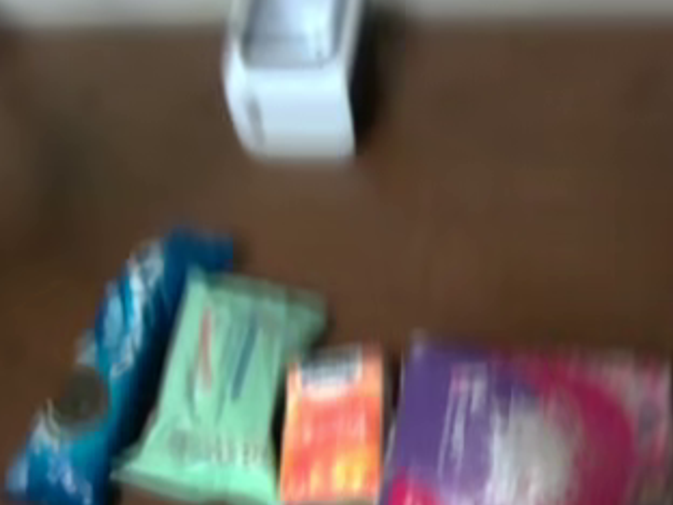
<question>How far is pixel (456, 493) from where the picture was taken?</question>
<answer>It's 27.3 centimetres away.</answer>
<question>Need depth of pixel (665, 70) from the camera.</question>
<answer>It's about 46.2 centimetres away.</answer>
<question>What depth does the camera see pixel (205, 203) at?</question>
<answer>Approximately 49.3 centimetres.</answer>
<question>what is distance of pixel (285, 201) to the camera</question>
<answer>Depth: 47.5 centimetres.</answer>
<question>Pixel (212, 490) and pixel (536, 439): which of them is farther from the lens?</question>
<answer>Pixel (212, 490), by depth.</answer>
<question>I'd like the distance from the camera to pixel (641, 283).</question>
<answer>The camera is 37.2 centimetres from pixel (641, 283).</answer>
